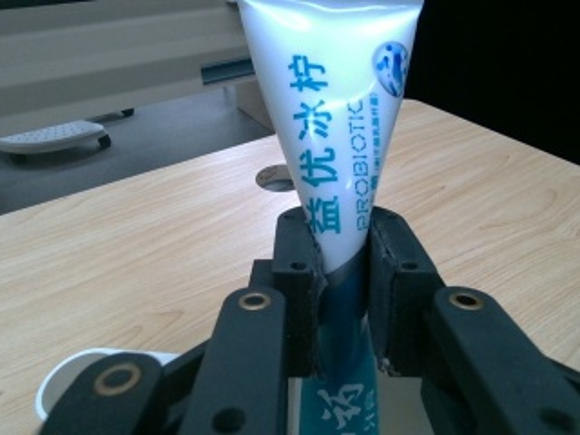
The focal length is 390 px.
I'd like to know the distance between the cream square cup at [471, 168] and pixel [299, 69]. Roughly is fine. I don't see a cream square cup.
